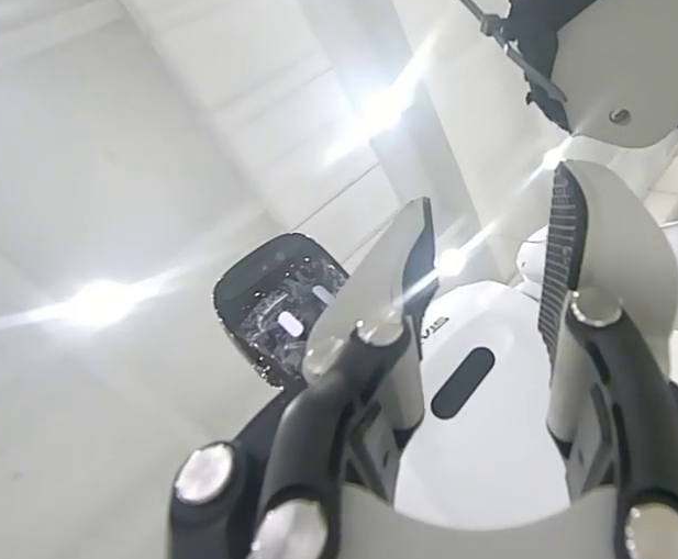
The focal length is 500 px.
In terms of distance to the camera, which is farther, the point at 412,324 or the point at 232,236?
the point at 232,236

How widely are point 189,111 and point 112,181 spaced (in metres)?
0.461

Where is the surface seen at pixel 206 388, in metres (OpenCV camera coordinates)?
(-0.673, 0.569, 3.239)

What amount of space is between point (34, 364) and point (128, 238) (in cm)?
61.3

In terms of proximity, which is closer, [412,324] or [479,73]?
[412,324]

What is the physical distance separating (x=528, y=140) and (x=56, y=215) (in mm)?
3452

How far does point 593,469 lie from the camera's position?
0.080m

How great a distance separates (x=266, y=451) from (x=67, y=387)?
2.982m

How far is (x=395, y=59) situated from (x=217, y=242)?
1.490 m

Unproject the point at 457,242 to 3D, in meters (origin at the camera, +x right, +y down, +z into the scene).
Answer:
(0.964, -0.306, 3.873)

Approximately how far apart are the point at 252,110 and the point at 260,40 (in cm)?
34.4

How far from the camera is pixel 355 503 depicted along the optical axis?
76 millimetres

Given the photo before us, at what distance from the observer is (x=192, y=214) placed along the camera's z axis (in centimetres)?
280.3

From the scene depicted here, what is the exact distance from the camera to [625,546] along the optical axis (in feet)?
0.196

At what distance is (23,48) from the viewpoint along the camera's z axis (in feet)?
7.381

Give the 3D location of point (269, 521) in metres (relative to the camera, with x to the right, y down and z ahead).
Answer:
(-0.007, 0.030, 0.074)

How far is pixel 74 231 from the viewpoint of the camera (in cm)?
255.3

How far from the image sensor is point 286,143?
2.687m

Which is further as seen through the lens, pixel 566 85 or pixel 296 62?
pixel 296 62

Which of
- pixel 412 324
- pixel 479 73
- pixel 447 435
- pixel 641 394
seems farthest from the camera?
pixel 479 73

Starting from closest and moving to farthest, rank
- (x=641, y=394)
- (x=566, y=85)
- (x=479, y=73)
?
(x=641, y=394) → (x=566, y=85) → (x=479, y=73)

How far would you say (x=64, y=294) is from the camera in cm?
259.5

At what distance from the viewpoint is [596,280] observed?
91 millimetres
